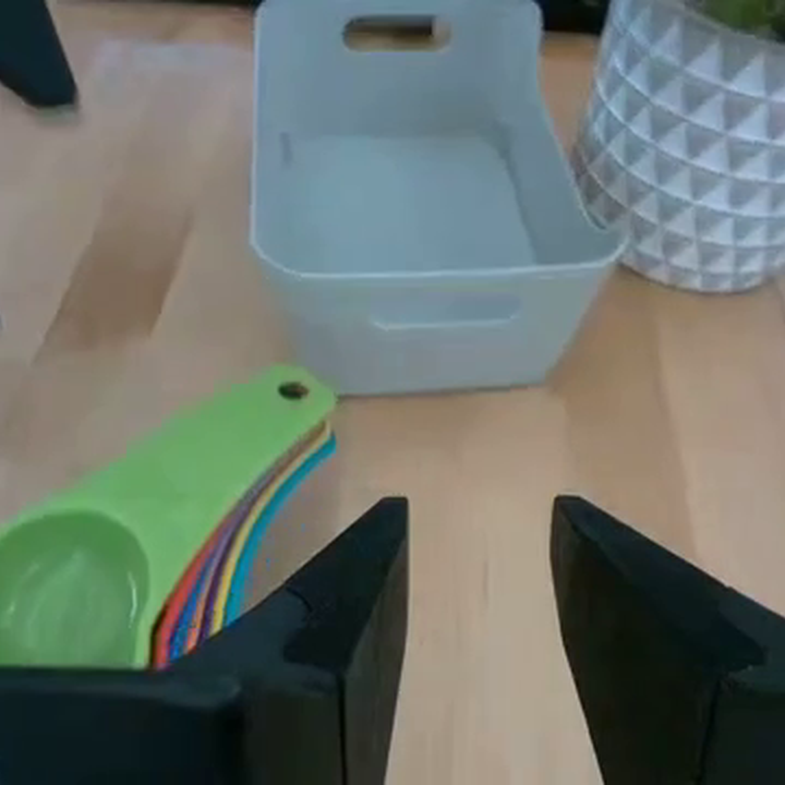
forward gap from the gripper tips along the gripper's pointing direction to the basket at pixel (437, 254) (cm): 26.5
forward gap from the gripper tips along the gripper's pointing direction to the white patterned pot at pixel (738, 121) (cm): 20.2
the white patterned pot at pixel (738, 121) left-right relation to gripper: right
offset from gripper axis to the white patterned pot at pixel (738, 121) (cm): 11.8 right, then 6.5 up
